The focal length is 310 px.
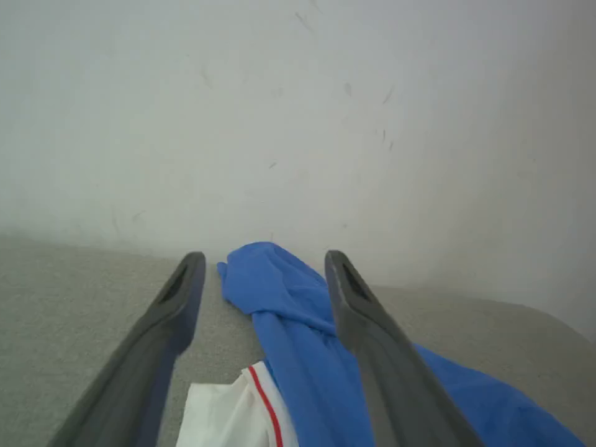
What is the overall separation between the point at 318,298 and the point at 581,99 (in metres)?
0.564

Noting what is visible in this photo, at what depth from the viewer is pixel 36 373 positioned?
0.676 feet

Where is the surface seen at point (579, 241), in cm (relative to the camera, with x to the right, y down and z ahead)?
(59.3, 3.9, 66.6)

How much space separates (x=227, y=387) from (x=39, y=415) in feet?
0.402

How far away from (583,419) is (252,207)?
0.477 meters

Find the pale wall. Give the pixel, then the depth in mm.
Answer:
(279,125), 454 mm

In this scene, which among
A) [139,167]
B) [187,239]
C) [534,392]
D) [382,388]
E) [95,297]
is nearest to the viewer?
[382,388]

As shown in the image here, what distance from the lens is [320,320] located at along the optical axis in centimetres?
31.6

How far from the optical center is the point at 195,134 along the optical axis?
17.30 inches

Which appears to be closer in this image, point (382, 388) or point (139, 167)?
point (382, 388)

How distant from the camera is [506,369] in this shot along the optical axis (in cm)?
36.8

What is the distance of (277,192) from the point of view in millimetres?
503

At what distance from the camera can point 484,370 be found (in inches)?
13.93

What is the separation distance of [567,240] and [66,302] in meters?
0.866

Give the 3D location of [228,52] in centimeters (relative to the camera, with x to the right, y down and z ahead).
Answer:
(-9.3, -22.8, 39.7)

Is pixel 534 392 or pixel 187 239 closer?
pixel 534 392

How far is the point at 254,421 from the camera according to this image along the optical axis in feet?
0.682

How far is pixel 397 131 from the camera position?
489 millimetres
